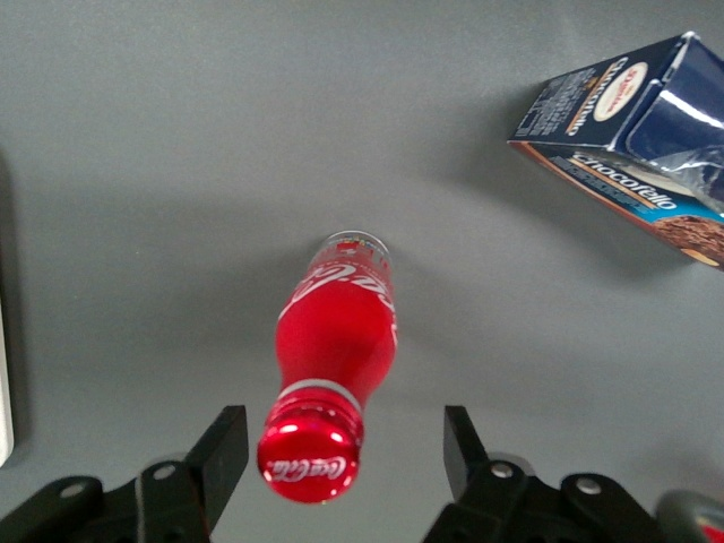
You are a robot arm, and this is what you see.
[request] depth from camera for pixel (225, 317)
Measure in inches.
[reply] 11.9
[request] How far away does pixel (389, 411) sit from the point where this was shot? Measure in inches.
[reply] 12.8
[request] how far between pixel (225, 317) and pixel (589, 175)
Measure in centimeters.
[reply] 24.3
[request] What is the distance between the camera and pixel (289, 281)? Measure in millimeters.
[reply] 295
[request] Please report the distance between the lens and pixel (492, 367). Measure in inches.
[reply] 12.3
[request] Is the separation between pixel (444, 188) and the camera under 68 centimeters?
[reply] Yes
